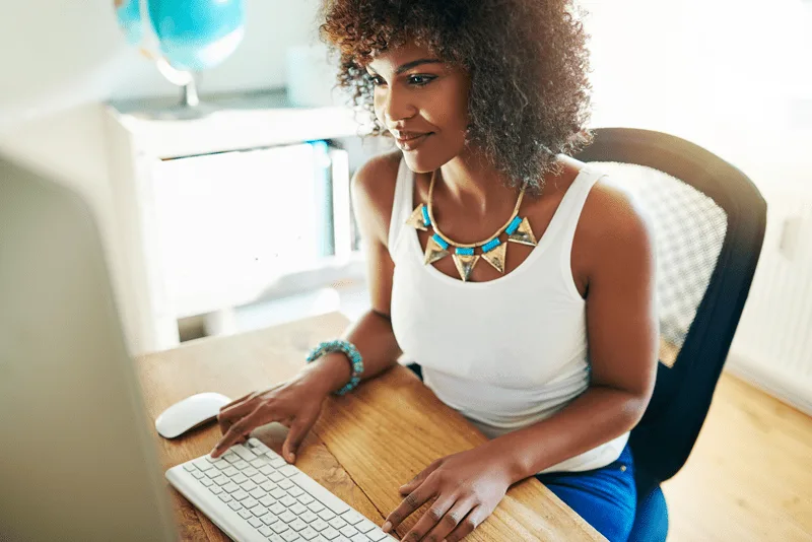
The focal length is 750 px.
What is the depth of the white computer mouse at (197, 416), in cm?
99.9
